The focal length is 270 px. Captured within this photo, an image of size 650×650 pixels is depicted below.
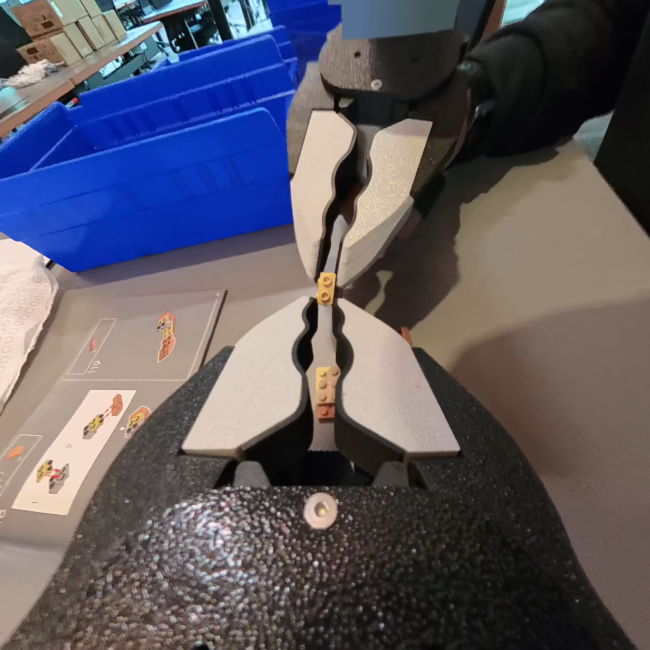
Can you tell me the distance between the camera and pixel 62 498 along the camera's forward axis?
16.1cm

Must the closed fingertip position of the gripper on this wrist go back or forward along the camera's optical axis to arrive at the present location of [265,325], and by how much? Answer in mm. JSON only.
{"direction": "back", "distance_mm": 38}

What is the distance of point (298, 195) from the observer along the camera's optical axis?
0.469 ft

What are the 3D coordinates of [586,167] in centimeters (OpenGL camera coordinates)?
(23.2, 14.0, -24.2)

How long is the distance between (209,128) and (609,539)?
1.043 feet

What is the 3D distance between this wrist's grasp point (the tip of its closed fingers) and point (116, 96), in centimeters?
41.0

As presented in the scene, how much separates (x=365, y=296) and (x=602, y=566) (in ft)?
0.59

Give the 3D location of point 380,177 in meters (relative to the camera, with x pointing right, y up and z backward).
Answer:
(0.028, 0.073, -0.136)

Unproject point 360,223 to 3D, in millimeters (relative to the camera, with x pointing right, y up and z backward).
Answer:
(17, 50, -133)

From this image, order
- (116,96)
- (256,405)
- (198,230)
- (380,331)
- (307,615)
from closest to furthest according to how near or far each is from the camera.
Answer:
(307,615)
(256,405)
(380,331)
(198,230)
(116,96)

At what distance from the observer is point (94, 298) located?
0.28 meters

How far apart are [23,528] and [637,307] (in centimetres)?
38.7

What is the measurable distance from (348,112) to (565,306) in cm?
17.9

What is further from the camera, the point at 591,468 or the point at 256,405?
the point at 591,468

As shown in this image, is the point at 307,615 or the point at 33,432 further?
the point at 33,432

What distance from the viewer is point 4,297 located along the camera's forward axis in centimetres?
26.6

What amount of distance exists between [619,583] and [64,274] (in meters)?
0.49

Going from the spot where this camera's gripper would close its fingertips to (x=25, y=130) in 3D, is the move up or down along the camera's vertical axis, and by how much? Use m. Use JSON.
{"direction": "up", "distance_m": 0.196}

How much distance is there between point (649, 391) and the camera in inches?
5.63

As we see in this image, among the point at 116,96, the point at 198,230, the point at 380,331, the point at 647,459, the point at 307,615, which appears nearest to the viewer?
the point at 307,615

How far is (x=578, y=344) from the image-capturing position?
16.3cm

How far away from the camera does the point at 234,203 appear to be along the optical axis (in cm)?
25.2

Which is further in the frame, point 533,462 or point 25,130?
point 25,130

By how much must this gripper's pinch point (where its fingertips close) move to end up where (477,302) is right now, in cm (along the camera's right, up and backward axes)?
(10.8, 0.5, -4.9)

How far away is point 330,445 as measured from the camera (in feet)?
0.52

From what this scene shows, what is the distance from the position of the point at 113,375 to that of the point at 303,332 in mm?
198

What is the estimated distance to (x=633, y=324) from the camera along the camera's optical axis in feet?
0.54
